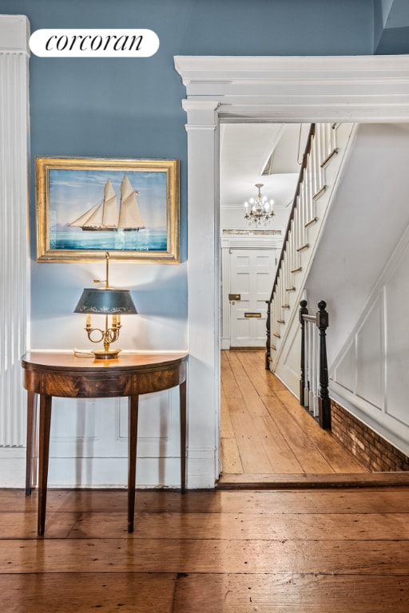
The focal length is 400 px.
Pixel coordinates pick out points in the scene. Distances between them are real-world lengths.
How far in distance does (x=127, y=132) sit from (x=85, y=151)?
24cm

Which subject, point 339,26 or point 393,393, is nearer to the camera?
point 339,26

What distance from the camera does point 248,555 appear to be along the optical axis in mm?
1527

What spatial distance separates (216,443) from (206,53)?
6.73 feet

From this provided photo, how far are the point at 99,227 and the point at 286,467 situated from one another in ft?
5.75

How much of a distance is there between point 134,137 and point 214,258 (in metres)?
0.77

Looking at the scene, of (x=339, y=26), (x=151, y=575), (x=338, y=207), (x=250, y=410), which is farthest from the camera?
(x=250, y=410)

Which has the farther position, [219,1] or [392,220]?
[392,220]

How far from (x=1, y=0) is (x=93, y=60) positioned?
56 centimetres

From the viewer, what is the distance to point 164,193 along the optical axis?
6.95ft

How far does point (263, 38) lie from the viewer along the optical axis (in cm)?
210

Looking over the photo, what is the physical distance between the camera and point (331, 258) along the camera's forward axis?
3.41 metres

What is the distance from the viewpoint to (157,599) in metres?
1.31

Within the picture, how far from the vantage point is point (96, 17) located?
2094 millimetres

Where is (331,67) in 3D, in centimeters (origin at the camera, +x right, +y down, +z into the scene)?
(66, -124, 208)

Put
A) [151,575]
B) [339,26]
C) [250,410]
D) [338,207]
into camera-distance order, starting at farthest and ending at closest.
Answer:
[250,410] → [338,207] → [339,26] → [151,575]

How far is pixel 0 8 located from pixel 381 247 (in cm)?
287

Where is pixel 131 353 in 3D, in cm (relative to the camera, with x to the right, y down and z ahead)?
(-38, 25, 208)

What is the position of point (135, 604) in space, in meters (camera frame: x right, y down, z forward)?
(-0.22, 0.96, 1.28)

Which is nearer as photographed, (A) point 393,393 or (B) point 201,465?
(B) point 201,465

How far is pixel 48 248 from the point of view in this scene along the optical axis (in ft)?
6.91

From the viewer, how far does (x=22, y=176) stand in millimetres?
2094

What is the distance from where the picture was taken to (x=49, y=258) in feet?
6.93
